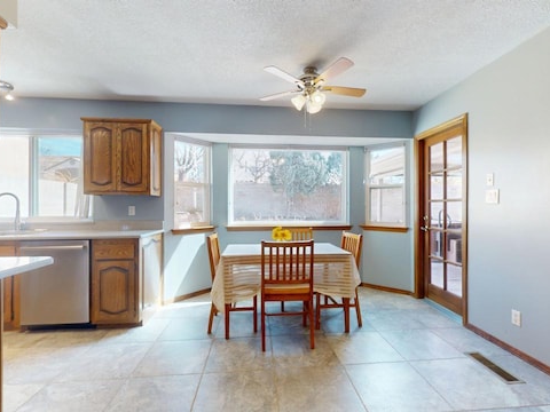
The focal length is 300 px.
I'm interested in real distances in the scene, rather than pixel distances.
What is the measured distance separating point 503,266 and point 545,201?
0.64 meters

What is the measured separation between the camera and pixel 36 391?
1931 mm

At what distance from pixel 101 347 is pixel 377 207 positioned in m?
3.57

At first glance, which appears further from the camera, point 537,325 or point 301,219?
point 301,219

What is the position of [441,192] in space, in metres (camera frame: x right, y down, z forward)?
(1.91, -0.15, 3.35)

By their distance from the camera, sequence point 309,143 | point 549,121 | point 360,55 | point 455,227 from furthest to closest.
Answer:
point 309,143
point 455,227
point 360,55
point 549,121

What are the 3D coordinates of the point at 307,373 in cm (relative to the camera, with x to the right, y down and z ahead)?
(23, 117, 206)

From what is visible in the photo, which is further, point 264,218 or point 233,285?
point 264,218

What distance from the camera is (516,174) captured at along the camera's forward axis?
2282mm

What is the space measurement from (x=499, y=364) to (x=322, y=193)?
2740 millimetres

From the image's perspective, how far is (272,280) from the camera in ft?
8.12

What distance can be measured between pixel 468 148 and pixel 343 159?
5.78 feet

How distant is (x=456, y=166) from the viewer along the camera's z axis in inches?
121

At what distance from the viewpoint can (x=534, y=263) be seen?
213cm

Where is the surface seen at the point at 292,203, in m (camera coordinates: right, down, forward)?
(0.26, -0.04, 4.31)

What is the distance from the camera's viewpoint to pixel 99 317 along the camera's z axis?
9.34 ft

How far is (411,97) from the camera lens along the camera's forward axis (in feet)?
11.2

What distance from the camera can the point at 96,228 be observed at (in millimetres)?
3493

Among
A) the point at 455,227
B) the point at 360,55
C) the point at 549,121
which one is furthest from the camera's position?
the point at 455,227

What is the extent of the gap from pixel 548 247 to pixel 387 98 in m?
2.21

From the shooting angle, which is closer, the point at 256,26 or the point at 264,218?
the point at 256,26

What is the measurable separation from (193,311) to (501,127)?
345 centimetres

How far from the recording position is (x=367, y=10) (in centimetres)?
190
